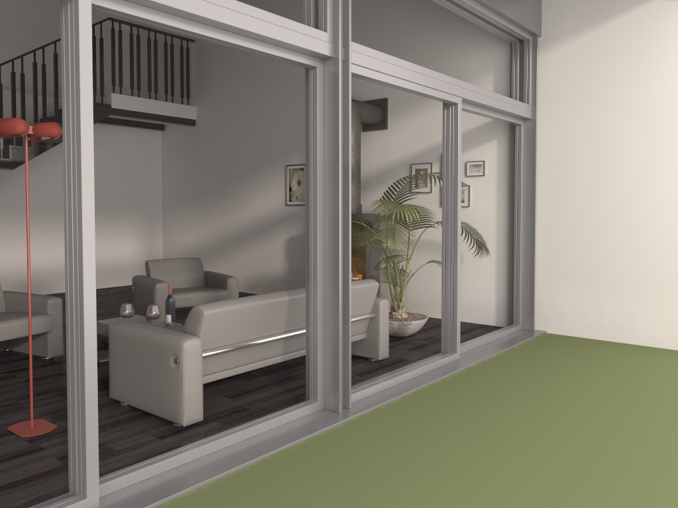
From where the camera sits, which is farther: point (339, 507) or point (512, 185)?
point (512, 185)

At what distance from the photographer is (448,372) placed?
4555 millimetres

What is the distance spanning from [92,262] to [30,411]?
1556 millimetres

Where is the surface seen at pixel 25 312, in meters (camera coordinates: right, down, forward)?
(-2.68, 0.69, 5.01)

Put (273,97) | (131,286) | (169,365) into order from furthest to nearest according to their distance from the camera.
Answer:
(131,286) > (273,97) > (169,365)

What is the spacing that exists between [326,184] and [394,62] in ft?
3.62

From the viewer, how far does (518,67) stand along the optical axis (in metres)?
6.07

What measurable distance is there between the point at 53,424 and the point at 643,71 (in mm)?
5605

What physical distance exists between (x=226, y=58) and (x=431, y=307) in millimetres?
5139

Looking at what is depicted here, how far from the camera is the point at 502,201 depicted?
6387mm

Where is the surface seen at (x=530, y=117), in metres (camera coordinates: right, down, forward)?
(1.97, -1.17, 6.02)

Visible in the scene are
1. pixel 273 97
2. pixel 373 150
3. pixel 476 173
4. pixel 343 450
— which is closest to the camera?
pixel 343 450

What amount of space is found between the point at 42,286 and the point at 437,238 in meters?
6.03

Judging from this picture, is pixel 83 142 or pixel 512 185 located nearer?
pixel 83 142

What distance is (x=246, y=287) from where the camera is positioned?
9.07m

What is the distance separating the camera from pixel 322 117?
3659 mm

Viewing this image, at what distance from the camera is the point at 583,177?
584cm

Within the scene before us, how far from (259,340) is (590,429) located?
2.10 m

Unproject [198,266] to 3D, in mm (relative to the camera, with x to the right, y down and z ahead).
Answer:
(-1666, 414, 6947)

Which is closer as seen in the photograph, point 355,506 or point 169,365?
point 355,506

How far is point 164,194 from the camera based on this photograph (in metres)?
10.4

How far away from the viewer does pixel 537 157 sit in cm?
612

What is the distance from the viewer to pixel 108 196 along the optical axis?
9655 mm
